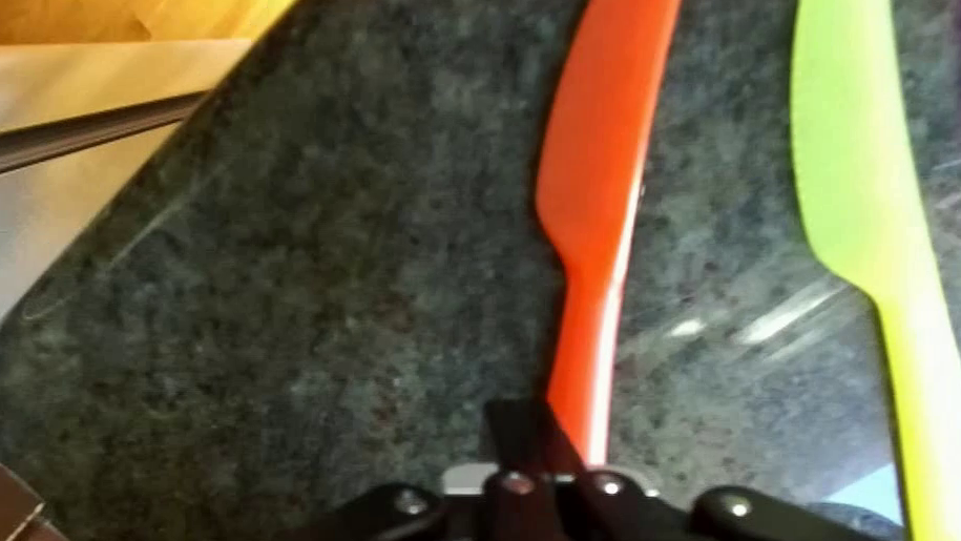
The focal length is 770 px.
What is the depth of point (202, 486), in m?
0.229
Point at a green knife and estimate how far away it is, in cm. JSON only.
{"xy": [862, 191], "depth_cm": 17.0}
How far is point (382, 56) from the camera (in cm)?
17.5
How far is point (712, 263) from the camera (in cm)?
18.3
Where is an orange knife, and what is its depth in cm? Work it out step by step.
Position in the image: (605, 170)
Edges: (536, 213), (634, 228)
Apparent size = √((634 − 536)² + (228 − 213)²) = 99 px
Real size ≈ 2.2 cm
Distance from the camera = focal length × real size / apparent size = 770 × 2.2 / 99 = 17.1 cm
